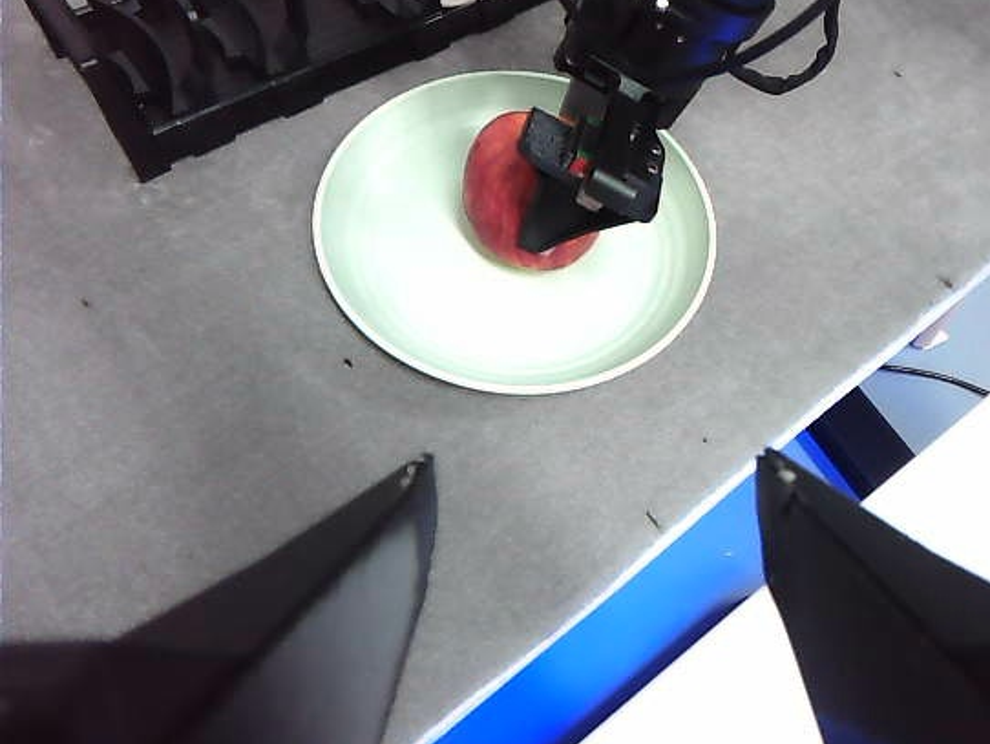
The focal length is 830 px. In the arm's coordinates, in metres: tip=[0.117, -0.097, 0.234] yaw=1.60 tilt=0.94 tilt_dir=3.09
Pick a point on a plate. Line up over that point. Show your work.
Plate: at (457, 329)
Going straight down, the gripper lands at: (531, 702)
Offset right in the picture ≈ -0.043 m
Offset up in the picture ≈ 0.161 m
Picture right, in the arm's axes = (cos(yaw), sin(yaw)) = (cos(1.60), sin(1.60)) = (-0.029, 1.000)
Picture up, in the arm's axes = (-sin(yaw), cos(yaw)) = (-1.000, -0.029)
Move = offset right × picture right + offset up × picture up = -0.043 × (-0.029, 1.000) + 0.161 × (-1.000, -0.029) = (-0.160, -0.048) m
Goal = tip + move = (0.117, -0.097) + (-0.160, -0.048) = (-0.043, -0.145) m
Length of the move = √((-0.160)² + (-0.048)²) = 0.167 m
Lined up already (within 0.02 m)? 0.167 ≥ 0.02, so no
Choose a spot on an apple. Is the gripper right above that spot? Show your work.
Apple: at (503, 192)
Going straight down, the gripper lands at: (531, 702)
Offset right in the picture ≈ -0.024 m
Offset up in the picture ≈ 0.201 m
Picture right, in the arm's axes = (cos(yaw), sin(yaw)) = (cos(1.60), sin(1.60)) = (-0.029, 1.000)
Picture up, in the arm's axes = (-sin(yaw), cos(yaw)) = (-1.000, -0.029)
Move = offset right × picture right + offset up × picture up = -0.024 × (-0.029, 1.000) + 0.201 × (-1.000, -0.029) = (-0.200, -0.030) m
Goal = tip + move = (0.117, -0.097) + (-0.200, -0.030) = (-0.083, -0.127) m
Length of the move = √((-0.200)² + (-0.030)²) = 0.202 m
Lined up (within 0.02 m)? 0.202 ≥ 0.02, so no
